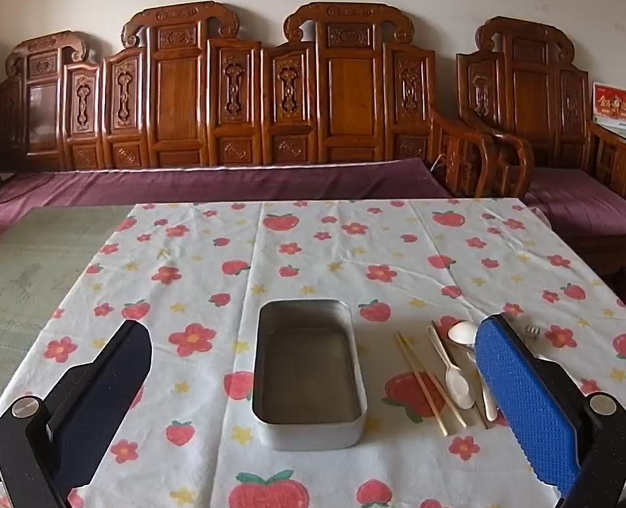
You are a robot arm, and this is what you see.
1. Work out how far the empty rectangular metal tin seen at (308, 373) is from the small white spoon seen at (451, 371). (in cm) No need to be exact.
18
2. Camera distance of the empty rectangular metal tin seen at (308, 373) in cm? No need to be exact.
51
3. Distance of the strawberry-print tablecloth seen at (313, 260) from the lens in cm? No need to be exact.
74
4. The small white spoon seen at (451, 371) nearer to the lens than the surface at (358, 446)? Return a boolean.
False
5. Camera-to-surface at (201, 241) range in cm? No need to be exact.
80
